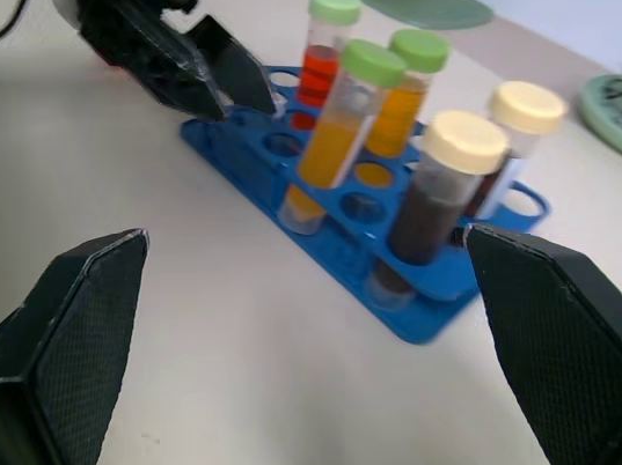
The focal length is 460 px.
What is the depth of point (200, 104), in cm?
22.7
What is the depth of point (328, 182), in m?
0.267
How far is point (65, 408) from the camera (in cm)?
6.3
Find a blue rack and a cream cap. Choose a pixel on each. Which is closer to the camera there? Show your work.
Blue rack: at (254, 148), depth ≈ 28.7 cm
Cream cap: at (465, 142), depth ≈ 19.7 cm
Comparison: 19.7 < 28.7
Answer: cream cap
